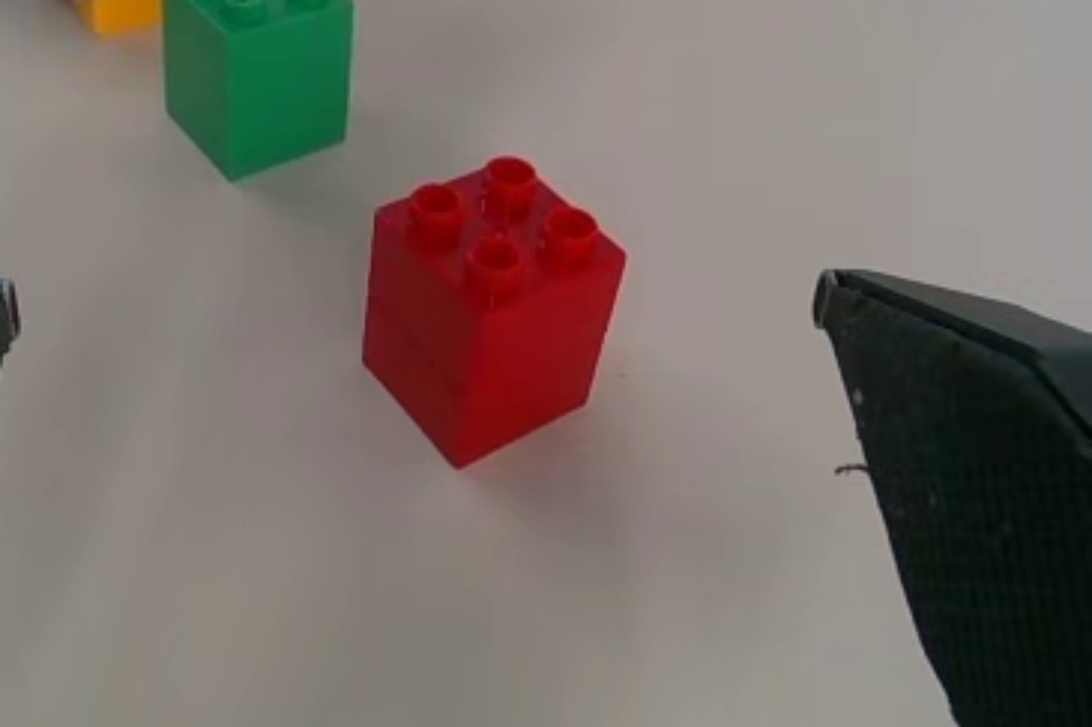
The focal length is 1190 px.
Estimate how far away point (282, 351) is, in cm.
23.4
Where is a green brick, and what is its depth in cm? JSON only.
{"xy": [255, 22], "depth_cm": 24.9}
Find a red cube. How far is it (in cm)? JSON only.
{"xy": [495, 276], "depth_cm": 18.7}
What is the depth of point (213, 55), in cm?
25.3
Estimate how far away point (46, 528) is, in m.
0.203
